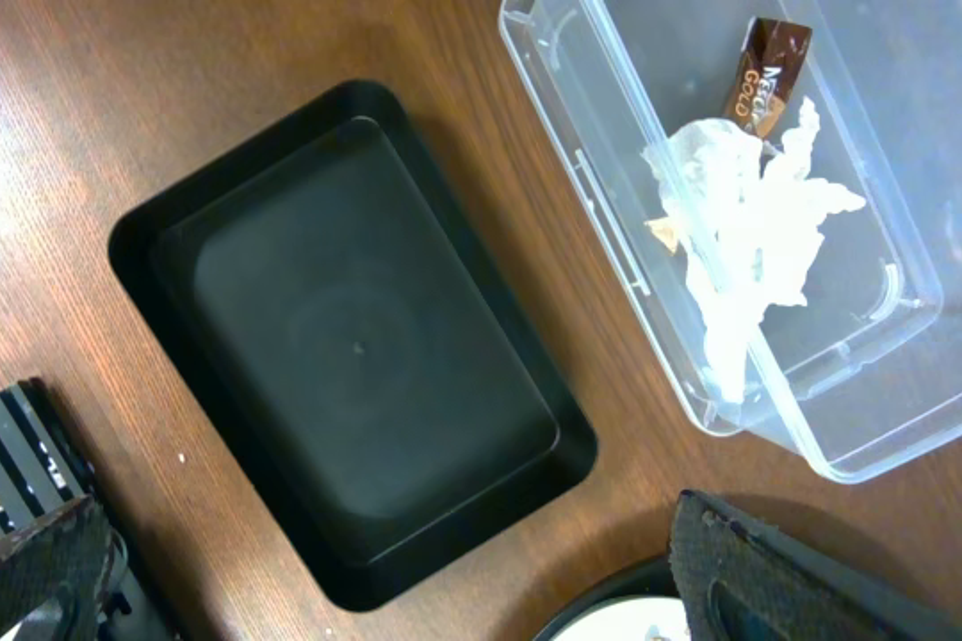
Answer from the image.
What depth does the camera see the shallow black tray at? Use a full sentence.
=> In this image, the depth of the shallow black tray is roughly 14.4in.
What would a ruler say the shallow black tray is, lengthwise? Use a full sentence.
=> The object referred to as the shallow black tray is roughly 11.0in long.
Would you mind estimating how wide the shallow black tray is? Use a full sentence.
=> The shallow black tray is approximately 7.7in in width.
